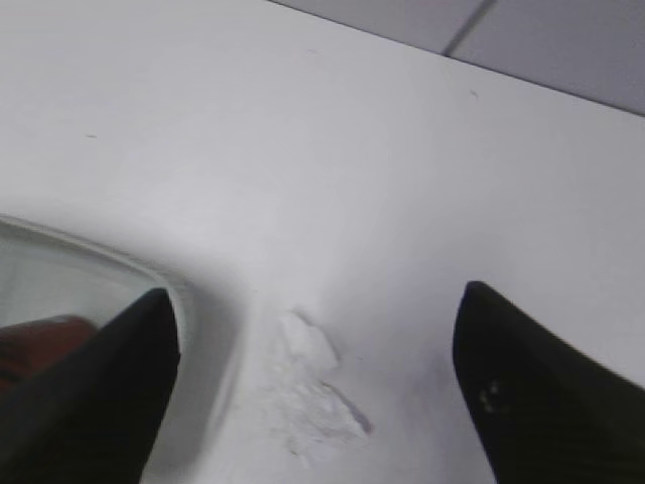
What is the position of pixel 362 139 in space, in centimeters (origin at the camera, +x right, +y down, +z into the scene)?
(2.7, -6.0, 35.2)

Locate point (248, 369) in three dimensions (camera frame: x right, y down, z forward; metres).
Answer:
(-0.051, 0.098, 0.334)

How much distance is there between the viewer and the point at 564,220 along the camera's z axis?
0.348 meters

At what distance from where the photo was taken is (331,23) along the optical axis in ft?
1.183

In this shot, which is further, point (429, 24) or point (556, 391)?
point (429, 24)

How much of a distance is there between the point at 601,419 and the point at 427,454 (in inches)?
11.60

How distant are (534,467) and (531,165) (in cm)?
30.2

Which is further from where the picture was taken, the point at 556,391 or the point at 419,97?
the point at 419,97

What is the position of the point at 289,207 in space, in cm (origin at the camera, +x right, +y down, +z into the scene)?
(-2.5, -1.2, 34.6)

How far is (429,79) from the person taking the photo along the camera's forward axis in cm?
35.7

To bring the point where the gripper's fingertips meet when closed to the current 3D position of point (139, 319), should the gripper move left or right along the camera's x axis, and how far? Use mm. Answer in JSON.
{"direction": "left", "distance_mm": 36}

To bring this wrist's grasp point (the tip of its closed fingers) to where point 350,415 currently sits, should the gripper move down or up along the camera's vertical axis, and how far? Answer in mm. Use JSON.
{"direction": "down", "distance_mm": 102}

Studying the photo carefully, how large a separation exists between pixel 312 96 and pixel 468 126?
113 millimetres

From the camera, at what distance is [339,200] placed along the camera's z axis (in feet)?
1.139

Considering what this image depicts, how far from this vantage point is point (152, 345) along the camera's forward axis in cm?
10.4

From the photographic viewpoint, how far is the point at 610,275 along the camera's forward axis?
0.344 metres

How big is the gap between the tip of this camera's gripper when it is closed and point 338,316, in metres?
0.222

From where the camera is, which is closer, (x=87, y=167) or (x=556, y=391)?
(x=556, y=391)

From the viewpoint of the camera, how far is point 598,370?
0.082 meters

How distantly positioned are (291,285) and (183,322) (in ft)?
0.245

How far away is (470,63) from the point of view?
0.361 meters

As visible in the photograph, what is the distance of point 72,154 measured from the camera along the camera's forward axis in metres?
0.350

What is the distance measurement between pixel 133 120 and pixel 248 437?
23.2 centimetres

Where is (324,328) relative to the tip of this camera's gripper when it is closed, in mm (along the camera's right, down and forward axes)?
(1, 46, 218)

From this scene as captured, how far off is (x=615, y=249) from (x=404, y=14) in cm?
21.6
